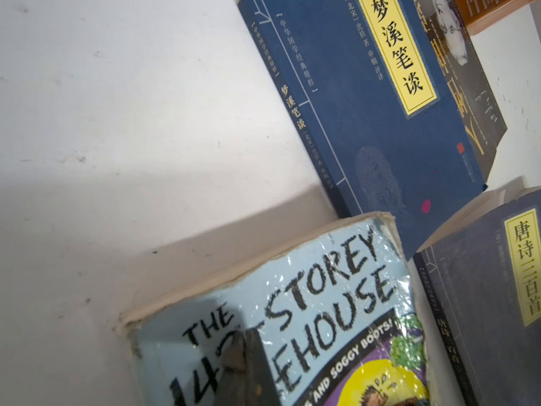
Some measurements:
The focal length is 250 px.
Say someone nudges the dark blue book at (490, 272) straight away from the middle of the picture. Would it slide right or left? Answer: Right.
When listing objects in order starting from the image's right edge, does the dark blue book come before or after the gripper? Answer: Before.
